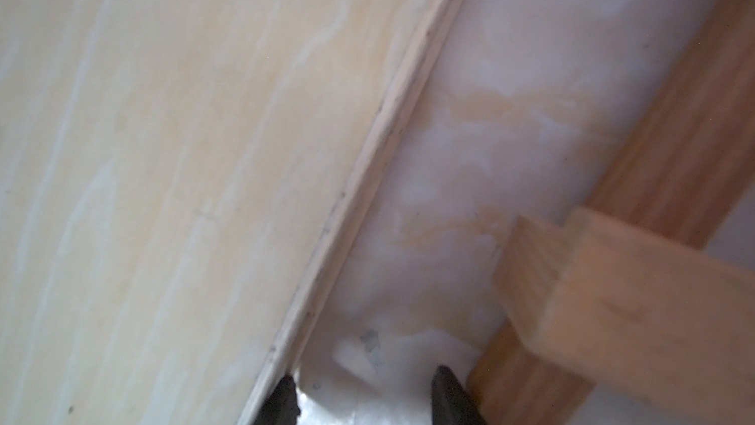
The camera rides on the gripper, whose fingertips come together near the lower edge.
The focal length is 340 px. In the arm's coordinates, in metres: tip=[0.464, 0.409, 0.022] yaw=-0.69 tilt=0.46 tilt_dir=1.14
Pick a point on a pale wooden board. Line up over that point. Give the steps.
Pale wooden board: at (133, 81)
Going straight down, the gripper lands at: (361, 385)
Error right in the picture ≈ -0.065 m
Error up in the picture ≈ 0.083 m
Picture right, in the arm's axes = (cos(yaw), sin(yaw)) = (cos(-0.69), sin(-0.69)) = (0.771, -0.637)
Picture up, in the arm's axes = (-sin(yaw), cos(yaw)) = (0.637, 0.771)
Move = error right × picture right + error up × picture up = -0.065 × (0.771, -0.637) + 0.083 × (0.637, 0.771) = (0.003, 0.105) m
New position = tip + move = (0.464, 0.409) + (0.003, 0.105) = (0.467, 0.514) m
Distance to move = √(0.003² + 0.105²) = 0.105 m
Lined up before the move (within 0.02 m)? 0.105 ≥ 0.02, so no
